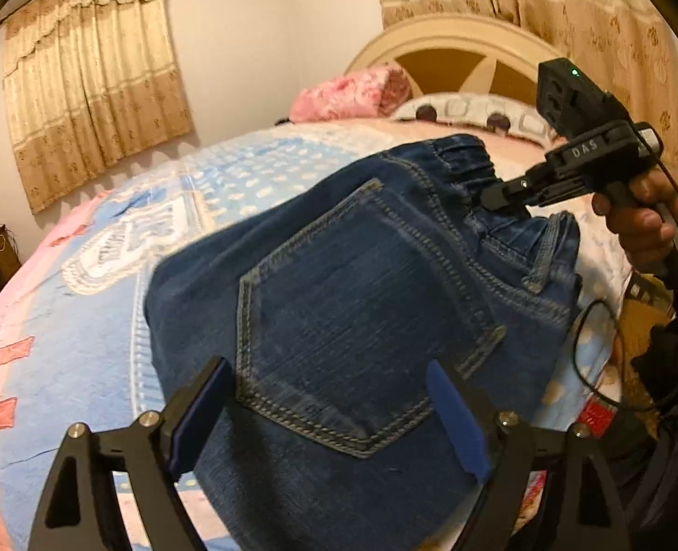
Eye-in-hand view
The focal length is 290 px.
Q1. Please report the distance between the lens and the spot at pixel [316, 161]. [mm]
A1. 586

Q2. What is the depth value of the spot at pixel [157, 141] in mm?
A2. 1621

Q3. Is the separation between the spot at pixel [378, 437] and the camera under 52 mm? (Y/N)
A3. N

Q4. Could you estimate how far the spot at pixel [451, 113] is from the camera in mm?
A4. 802

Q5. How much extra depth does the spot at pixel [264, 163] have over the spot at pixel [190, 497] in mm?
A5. 527

